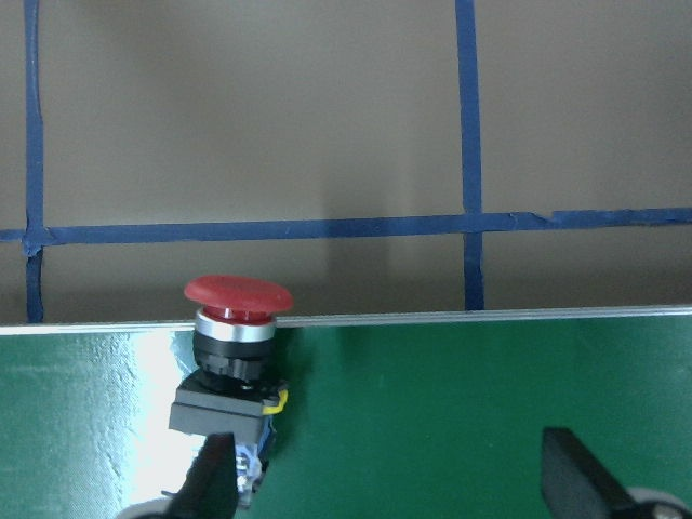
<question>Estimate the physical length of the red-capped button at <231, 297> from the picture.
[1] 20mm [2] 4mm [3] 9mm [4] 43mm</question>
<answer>[4] 43mm</answer>
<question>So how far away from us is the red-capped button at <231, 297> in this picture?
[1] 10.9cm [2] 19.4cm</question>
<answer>[2] 19.4cm</answer>
